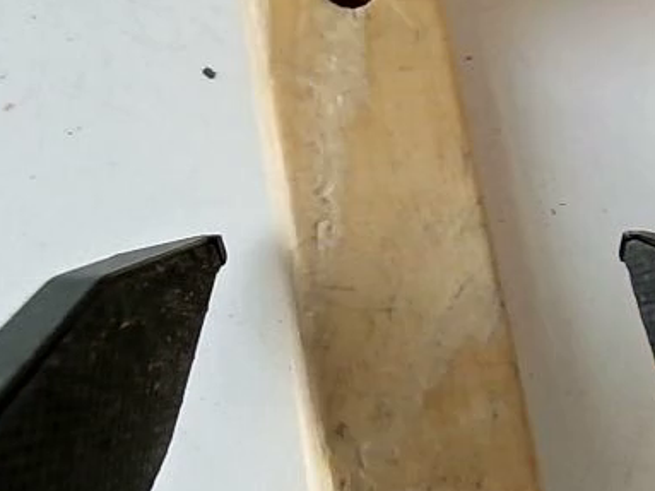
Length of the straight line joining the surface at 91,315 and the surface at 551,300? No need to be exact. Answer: Somewhere around 93 mm.
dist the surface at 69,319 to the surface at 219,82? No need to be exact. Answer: roughly 64 mm
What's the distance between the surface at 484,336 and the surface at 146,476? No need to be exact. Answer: Just about 56 mm.
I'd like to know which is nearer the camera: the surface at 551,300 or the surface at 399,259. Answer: Should be the surface at 399,259.
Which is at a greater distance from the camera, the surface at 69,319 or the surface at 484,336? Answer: Farther: the surface at 484,336
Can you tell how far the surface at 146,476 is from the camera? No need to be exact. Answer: Depth: 81 mm.
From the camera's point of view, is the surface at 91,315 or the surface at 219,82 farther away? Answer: Farther: the surface at 219,82
